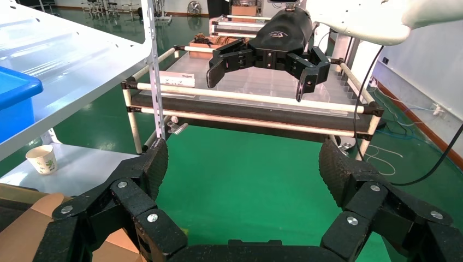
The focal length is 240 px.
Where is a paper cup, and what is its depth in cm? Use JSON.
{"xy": [41, 155], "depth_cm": 72.9}
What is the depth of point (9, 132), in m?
0.297
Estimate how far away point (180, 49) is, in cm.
133.3
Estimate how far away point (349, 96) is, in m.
1.106
